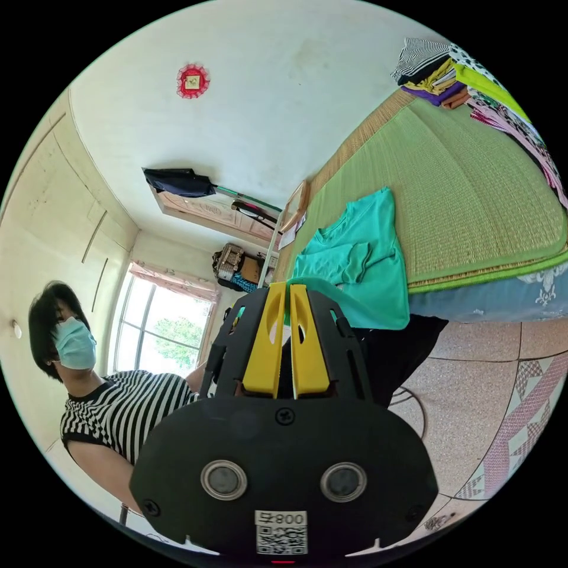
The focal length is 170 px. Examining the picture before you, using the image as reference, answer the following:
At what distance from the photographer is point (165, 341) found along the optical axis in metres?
3.007

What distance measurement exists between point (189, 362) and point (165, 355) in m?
0.598

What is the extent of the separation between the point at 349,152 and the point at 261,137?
2.262 ft

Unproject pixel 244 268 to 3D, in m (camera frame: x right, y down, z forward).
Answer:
(-0.804, -0.331, 2.950)

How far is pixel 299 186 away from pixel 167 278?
3.163m

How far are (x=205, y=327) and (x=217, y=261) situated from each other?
57.60 inches

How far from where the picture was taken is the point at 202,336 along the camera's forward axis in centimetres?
324.2

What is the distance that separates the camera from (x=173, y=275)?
9.832 feet

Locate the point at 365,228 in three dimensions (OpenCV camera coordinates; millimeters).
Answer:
(269, -202, 526)

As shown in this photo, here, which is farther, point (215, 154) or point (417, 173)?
point (215, 154)

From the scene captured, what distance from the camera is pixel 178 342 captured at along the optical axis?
3.107m

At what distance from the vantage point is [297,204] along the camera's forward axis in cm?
126.4

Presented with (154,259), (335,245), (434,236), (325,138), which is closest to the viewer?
(434,236)

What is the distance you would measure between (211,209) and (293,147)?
148.3 cm

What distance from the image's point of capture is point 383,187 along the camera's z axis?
0.494 meters

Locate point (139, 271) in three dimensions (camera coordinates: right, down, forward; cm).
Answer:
(-319.2, -31.6, 271.4)

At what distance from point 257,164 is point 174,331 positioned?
3569 mm

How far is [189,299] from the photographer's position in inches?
127.91

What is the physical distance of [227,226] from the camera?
253.4 centimetres

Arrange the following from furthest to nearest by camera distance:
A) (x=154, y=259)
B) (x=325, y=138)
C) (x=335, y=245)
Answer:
(x=154, y=259) → (x=325, y=138) → (x=335, y=245)

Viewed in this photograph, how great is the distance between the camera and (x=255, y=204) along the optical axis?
172.6cm

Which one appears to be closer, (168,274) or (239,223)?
(239,223)
